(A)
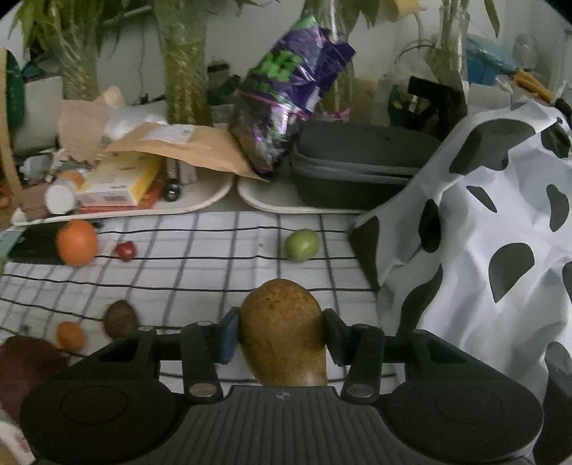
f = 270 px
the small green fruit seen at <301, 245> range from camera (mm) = 234
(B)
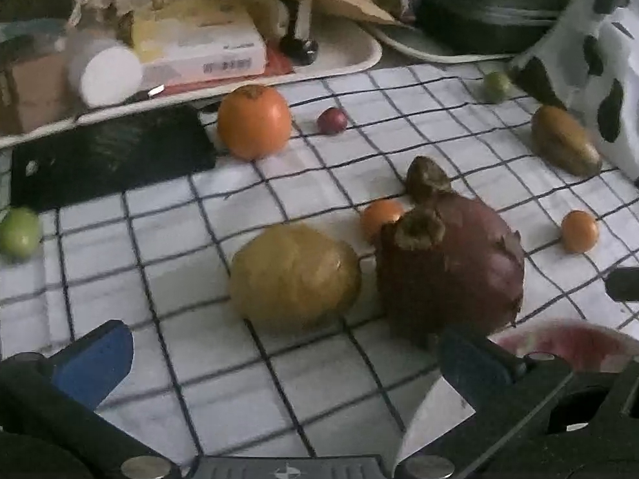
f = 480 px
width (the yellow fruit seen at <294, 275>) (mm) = 63
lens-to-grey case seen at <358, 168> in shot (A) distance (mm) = 238
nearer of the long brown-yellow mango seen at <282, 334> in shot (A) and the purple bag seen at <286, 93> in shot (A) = long brown-yellow mango
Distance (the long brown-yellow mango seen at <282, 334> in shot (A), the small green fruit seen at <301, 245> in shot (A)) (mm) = 124
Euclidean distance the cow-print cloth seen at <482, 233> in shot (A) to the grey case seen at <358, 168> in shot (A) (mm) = 129
